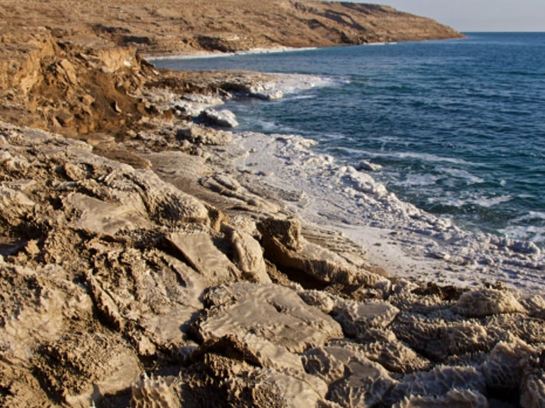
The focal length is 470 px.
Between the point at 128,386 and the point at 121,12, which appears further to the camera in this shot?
the point at 121,12

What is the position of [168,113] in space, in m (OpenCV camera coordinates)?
(-4.28, -3.78, 19.83)

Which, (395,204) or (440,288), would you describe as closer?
(440,288)

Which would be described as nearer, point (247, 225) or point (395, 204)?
point (247, 225)

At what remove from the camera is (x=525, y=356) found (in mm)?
3498

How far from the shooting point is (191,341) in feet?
12.7

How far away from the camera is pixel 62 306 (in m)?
3.84

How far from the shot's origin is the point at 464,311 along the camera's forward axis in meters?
4.63

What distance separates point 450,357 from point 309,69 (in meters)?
41.5

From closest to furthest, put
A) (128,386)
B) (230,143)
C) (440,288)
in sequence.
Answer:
(128,386)
(440,288)
(230,143)

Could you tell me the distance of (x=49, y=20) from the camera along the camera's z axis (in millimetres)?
50447

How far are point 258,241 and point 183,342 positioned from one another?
2.31m

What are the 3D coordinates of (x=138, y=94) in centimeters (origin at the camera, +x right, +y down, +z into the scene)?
(-676, -558, 2430)

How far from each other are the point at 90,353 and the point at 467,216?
899 centimetres

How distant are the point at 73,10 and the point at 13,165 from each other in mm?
59516

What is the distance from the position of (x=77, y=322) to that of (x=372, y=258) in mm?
5771

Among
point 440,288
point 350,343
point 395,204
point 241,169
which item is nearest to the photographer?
point 350,343

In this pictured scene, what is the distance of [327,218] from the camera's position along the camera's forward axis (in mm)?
10428

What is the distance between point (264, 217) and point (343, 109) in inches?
633

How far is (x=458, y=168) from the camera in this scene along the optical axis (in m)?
14.0

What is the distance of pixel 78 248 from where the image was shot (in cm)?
457

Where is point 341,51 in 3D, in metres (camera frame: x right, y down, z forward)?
(10.05, -22.26, 67.65)

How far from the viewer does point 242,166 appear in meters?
14.2
